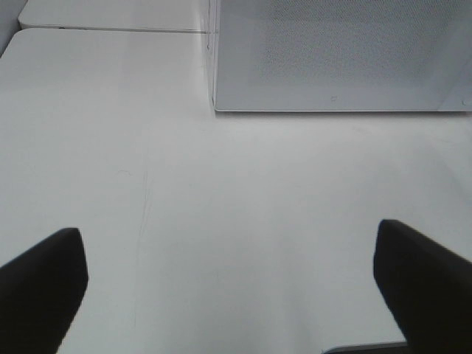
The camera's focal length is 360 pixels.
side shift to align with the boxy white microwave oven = right: 7.0 centimeters
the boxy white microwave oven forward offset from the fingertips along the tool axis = 38.8 centimeters
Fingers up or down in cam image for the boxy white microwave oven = up
